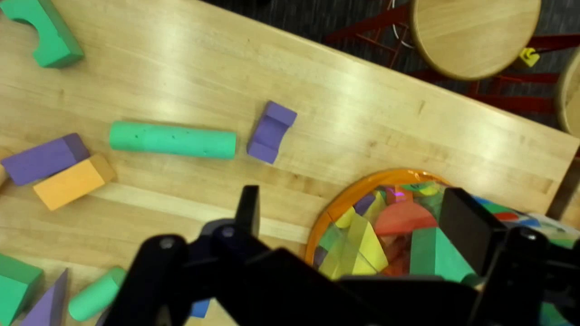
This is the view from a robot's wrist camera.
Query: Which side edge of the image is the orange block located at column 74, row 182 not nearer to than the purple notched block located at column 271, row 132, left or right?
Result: right
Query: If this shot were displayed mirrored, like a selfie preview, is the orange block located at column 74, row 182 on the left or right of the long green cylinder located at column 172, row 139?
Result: right
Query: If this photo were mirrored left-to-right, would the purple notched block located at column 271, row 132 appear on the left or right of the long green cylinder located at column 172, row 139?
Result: left
